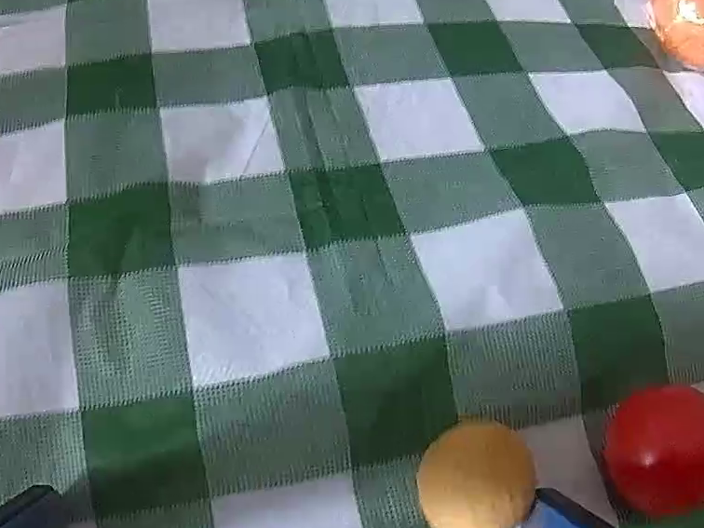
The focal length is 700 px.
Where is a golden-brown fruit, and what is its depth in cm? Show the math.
Position in the image: (476, 476)
Opposite edges: (428, 524), (523, 440)
Size in the image = sqrt((523 - 428)^2 + (524 - 440)^2) = 127 px
Actual size ≈ 2.7 cm
Depth = focal length * actual size / size in the image = 700 * 2.7 / 127 = 14.9 cm
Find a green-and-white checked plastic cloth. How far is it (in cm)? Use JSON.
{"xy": [155, 110], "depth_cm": 19.4}
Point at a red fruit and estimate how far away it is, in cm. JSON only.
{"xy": [668, 434], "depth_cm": 13.8}
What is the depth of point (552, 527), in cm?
12.7
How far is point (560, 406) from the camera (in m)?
0.16
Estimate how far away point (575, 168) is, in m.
0.19
